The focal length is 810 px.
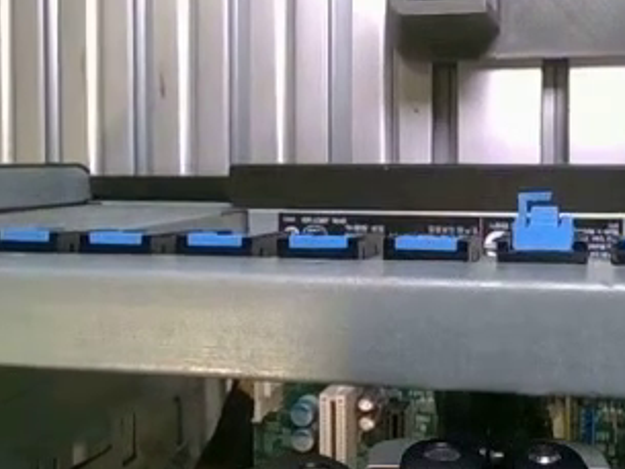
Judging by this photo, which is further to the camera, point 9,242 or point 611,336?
point 9,242

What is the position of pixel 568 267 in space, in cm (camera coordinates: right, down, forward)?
(4.2, 0.5, 12.9)

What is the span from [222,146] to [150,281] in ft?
0.622

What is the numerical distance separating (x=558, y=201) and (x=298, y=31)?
11.8 cm

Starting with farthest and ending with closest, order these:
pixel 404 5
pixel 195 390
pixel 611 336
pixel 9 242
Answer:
pixel 195 390 > pixel 404 5 > pixel 9 242 > pixel 611 336

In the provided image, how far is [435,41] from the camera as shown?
28.2 cm

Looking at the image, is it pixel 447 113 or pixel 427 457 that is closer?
pixel 427 457

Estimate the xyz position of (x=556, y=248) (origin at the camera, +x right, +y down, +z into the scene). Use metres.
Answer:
(0.043, 0.003, 0.138)

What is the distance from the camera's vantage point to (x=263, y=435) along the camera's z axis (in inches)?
11.78

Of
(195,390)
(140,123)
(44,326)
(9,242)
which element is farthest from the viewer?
(140,123)

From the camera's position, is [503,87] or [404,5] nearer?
[404,5]

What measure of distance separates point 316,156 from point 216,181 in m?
0.040

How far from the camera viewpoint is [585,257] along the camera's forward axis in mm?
132

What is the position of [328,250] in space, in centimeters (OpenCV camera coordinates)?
(0.3, 0.3, 14.7)

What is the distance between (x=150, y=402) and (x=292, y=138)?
113 millimetres

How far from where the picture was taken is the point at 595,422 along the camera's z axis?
260 mm

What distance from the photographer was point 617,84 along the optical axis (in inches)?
10.62

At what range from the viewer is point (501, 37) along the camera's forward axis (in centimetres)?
27.7

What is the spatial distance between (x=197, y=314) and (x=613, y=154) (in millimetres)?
191

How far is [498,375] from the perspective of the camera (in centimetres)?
11.8

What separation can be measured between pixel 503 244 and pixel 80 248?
80mm

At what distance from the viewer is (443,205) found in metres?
0.275

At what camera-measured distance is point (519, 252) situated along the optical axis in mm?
138
